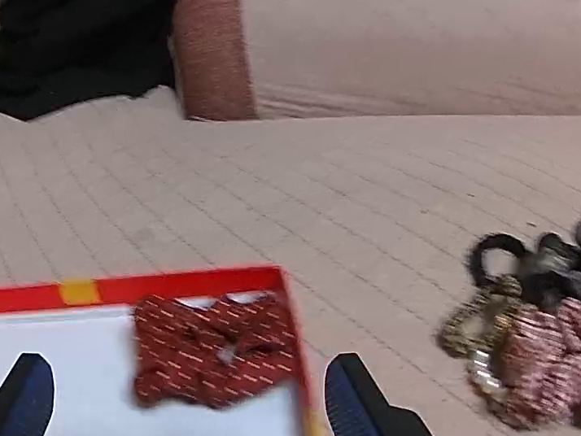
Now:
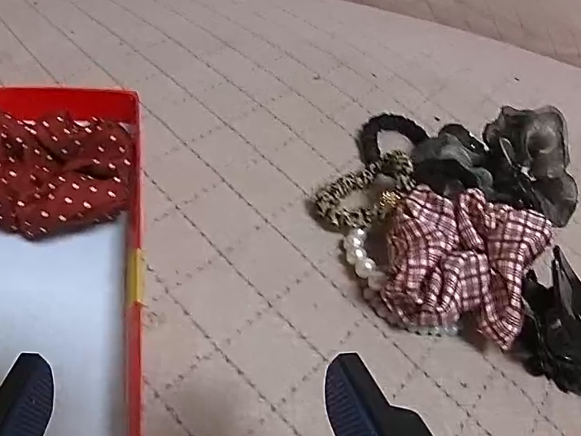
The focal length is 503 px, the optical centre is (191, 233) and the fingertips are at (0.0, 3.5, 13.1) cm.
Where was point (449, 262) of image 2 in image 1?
[557, 370]
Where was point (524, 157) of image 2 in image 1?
out of view
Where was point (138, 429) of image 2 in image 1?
out of view
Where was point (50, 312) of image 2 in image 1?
out of view
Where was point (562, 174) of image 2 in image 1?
out of view
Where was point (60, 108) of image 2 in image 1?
[219, 290]
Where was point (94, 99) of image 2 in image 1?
[246, 277]
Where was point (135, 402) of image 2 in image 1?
out of view
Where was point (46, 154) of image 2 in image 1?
[220, 336]
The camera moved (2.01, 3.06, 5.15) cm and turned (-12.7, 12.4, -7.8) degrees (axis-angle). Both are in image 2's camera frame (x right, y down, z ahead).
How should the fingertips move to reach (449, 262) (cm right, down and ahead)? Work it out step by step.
Match in image 1: (557, 370)
Lens distortion: too large to triangulate
Estimated depth ≈ 20.3 cm
Right of the camera ≈ 11.5 cm
Down from the camera ≈ 1.3 cm
From the fingertips = (right, down, depth) − fingertips = (11.5, 1.3, 20.3) − (0.0, 3.5, 13.1) = (11.5, -2.2, 7.2) cm
Would closing now pinch that exact spot? no
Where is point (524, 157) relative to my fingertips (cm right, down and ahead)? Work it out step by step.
Match in image 1: out of view, so can't triangulate
Estimated depth ≈ 25.2 cm
Right of the camera ≈ 20.1 cm
Down from the camera ≈ -4.6 cm
From the fingertips = (right, down, depth) − fingertips = (20.1, -4.6, 25.2) − (0.0, 3.5, 13.1) = (20.1, -8.1, 12.1) cm
Would closing now pinch that exact spot? no
